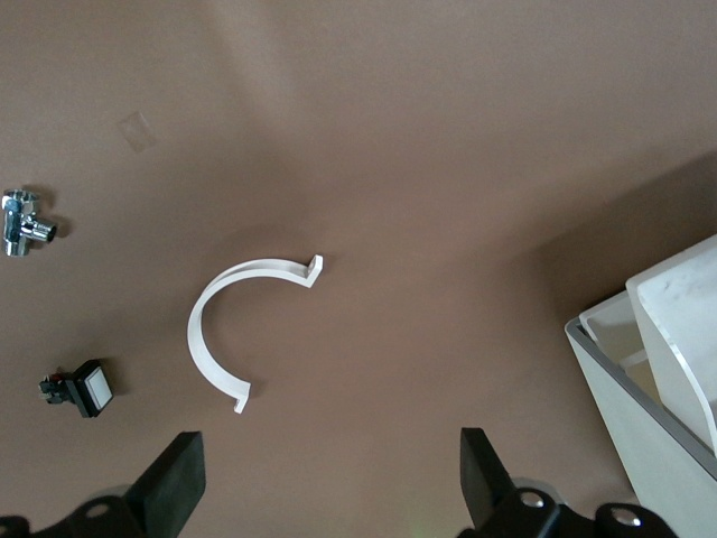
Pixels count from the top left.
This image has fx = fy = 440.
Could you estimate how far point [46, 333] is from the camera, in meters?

Roughly 0.433 m.

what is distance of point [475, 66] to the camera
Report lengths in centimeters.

Roughly 37.3 cm.

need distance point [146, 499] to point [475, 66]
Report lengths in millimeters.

Roughly 385 mm.

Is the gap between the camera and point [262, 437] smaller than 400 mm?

No.

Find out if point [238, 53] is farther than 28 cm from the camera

Yes.

